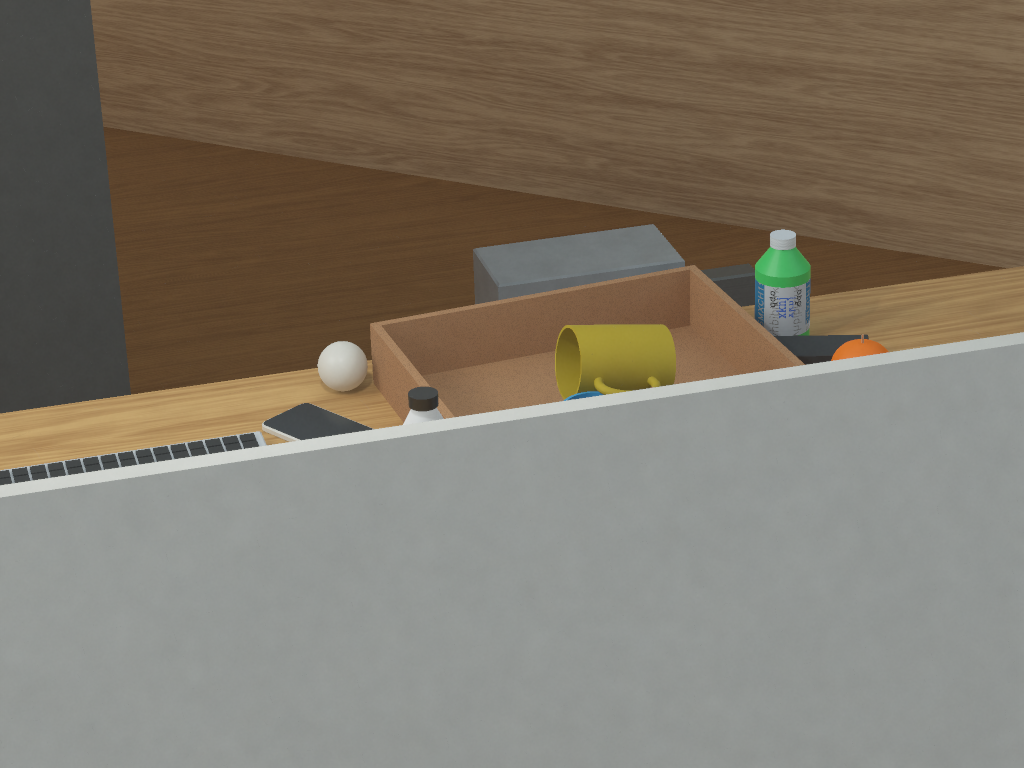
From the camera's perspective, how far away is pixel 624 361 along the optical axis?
2.949 metres

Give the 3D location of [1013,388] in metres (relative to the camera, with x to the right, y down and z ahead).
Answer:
(0.418, 0.004, 2.311)

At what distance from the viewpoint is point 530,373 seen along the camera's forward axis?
317.2cm

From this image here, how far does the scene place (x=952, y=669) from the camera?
7.929 ft

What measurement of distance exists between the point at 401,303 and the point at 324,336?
0.693 feet

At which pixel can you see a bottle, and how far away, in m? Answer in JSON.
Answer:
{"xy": [783, 287], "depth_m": 3.182}

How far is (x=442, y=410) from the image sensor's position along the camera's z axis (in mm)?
2931

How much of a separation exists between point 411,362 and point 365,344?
2.341 m

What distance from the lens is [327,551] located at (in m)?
2.204

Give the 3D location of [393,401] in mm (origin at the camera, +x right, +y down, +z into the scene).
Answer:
(-132, 20, 3100)

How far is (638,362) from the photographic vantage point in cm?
295.4

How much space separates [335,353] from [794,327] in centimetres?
53.3

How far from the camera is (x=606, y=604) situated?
2294 mm

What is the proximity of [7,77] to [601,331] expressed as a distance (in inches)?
46.91

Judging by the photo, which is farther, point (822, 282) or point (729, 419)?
point (822, 282)

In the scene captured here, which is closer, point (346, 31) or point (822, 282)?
point (822, 282)

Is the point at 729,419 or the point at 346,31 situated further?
the point at 346,31

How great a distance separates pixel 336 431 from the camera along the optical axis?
3.043m
